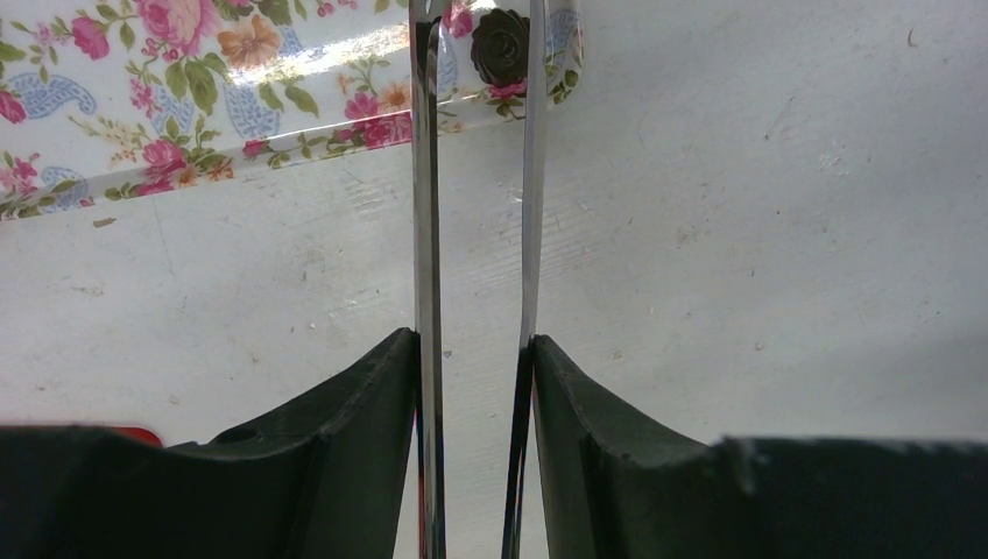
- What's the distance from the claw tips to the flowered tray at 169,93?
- 18.4 cm
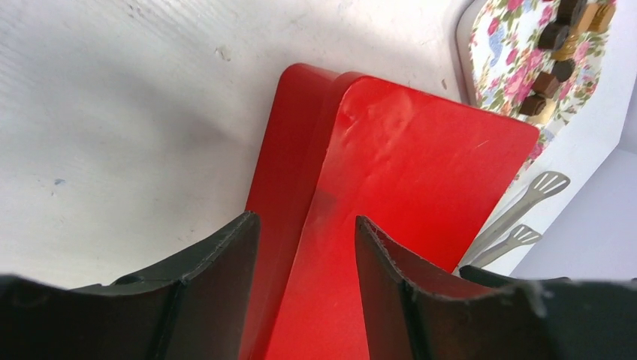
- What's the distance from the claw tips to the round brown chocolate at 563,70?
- 37.5 cm
